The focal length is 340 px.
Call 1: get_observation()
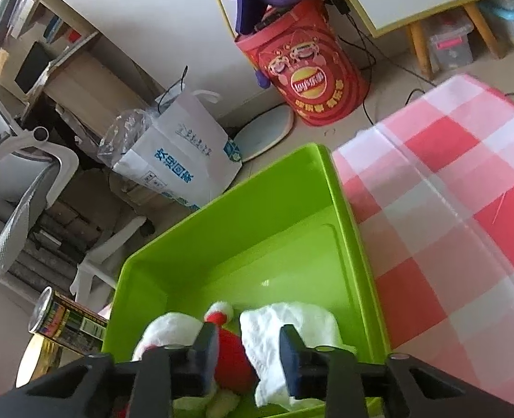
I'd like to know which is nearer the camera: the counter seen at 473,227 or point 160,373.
point 160,373
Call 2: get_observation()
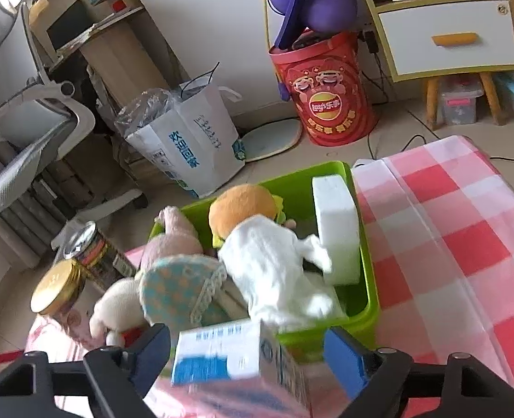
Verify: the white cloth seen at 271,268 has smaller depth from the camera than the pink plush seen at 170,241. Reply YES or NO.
YES
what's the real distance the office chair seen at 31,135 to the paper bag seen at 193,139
about 69.6 centimetres
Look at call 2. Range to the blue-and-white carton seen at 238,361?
about 18.8 centimetres
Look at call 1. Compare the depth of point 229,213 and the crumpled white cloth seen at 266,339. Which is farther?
point 229,213
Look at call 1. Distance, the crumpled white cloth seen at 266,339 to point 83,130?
about 114.7 centimetres
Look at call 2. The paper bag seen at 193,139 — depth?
about 110.9 centimetres
